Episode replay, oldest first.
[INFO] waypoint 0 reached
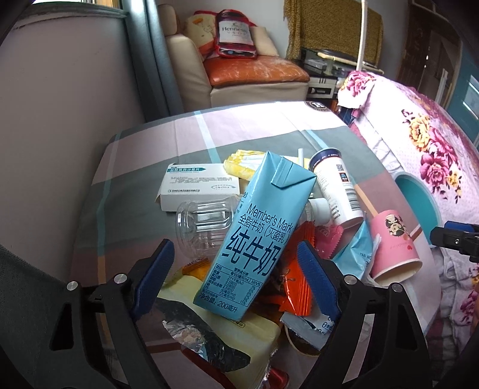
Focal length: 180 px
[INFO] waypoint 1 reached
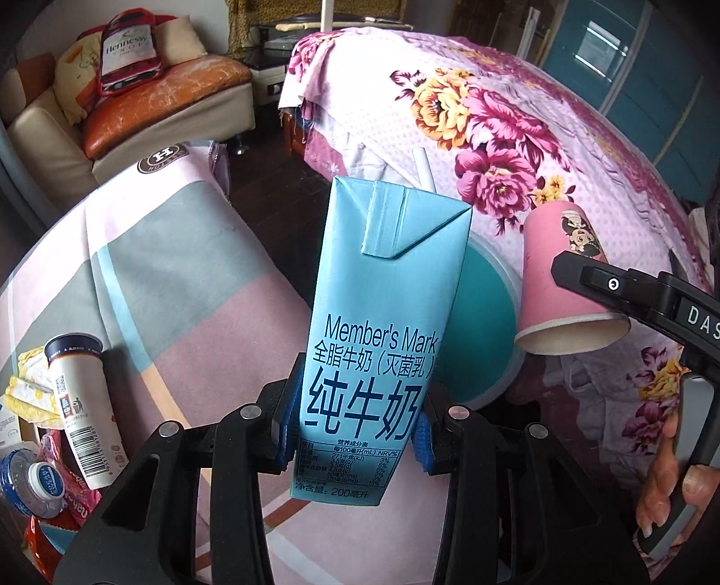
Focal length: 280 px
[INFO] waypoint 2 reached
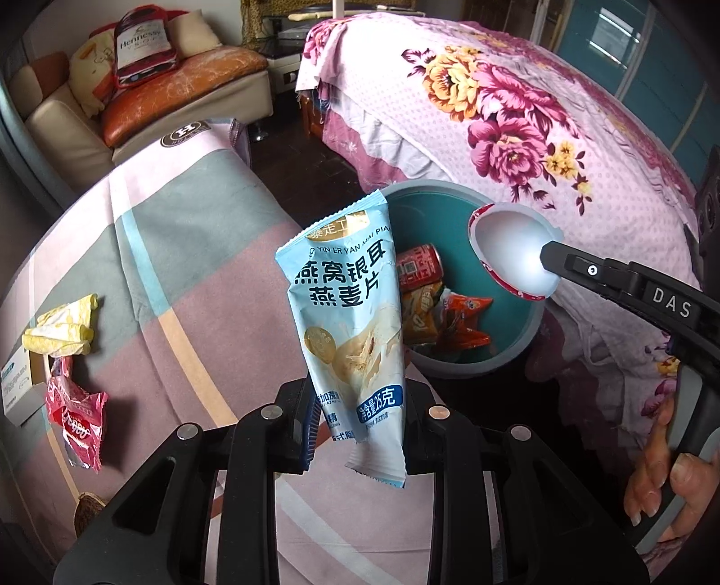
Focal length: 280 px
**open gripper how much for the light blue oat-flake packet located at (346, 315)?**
3.2 cm

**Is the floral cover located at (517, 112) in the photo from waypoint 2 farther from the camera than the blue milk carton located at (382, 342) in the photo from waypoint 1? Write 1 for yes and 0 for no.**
1

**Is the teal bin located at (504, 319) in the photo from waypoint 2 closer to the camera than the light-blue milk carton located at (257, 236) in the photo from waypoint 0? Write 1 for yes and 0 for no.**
0

